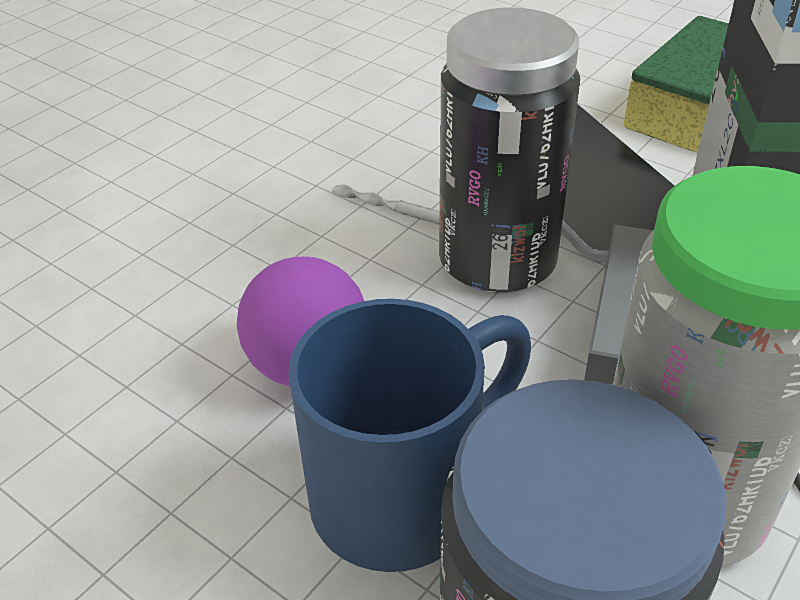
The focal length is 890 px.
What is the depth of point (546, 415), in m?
0.27
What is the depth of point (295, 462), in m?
0.38
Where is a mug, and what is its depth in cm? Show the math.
Position in the image: (391, 393)
Opposite edges: (325, 543), (434, 307)
Span in pixels = sqrt((434 - 325)^2 + (543 - 307)^2) = 260 px
Physical span: about 10.1 cm
Distance from the camera = focal length * physical span / span in pixels = 890 * 10.1 / 260 = 34.6 cm
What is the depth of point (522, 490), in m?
0.25
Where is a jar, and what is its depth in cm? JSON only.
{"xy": [581, 500], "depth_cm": 25.1}
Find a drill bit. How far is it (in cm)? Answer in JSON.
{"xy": [392, 205], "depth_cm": 50.5}
